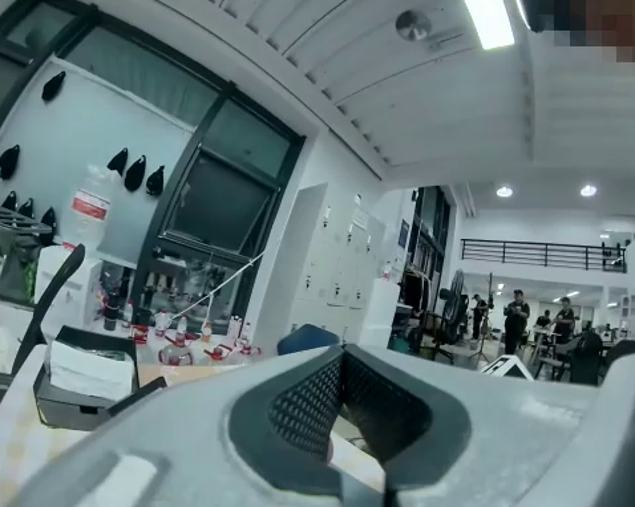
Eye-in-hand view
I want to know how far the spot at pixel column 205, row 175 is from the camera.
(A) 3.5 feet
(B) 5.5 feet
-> B
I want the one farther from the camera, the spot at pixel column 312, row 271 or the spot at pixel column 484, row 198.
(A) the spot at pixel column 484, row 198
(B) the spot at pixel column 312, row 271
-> A
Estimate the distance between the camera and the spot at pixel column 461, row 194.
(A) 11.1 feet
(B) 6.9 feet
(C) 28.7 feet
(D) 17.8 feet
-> D
